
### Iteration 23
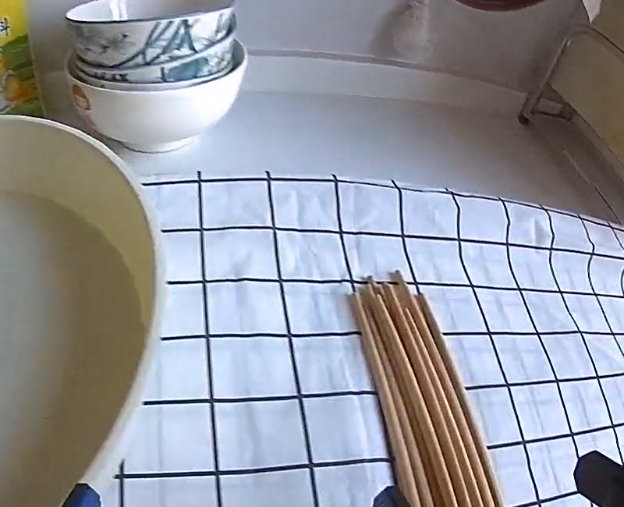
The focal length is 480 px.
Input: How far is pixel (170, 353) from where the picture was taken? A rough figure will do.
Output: 0.25 metres
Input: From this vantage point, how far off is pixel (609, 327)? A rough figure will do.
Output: 0.35 metres
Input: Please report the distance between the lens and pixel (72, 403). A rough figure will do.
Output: 0.19 metres

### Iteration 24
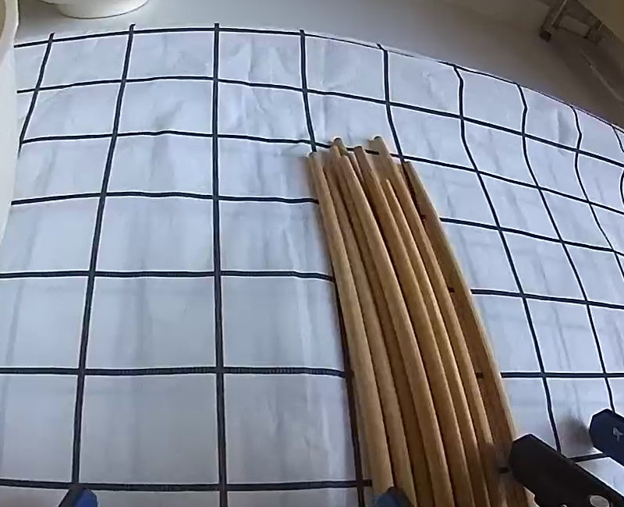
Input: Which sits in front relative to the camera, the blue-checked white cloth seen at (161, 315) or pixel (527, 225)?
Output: the blue-checked white cloth seen at (161, 315)
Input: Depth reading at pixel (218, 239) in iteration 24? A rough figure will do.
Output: 0.19 metres
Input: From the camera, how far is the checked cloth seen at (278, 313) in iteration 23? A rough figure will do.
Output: 0.28 metres
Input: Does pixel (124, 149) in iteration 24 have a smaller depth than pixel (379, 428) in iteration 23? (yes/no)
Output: yes
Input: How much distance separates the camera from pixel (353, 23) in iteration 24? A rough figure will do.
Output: 0.34 metres
